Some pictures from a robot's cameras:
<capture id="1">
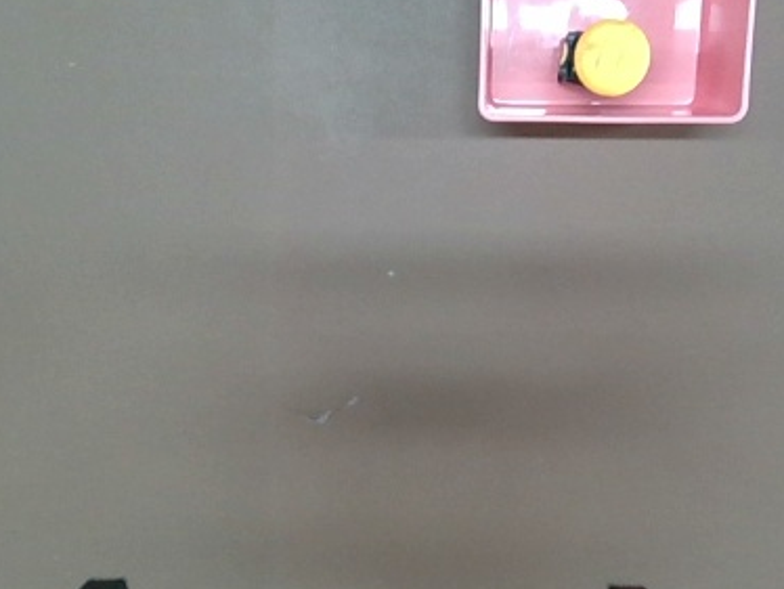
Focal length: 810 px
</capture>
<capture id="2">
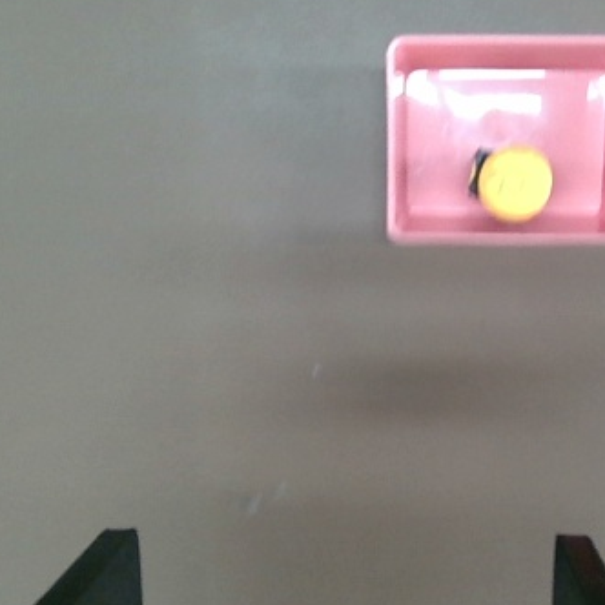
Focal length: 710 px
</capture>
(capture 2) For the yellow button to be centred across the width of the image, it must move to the left.
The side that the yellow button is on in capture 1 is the right.
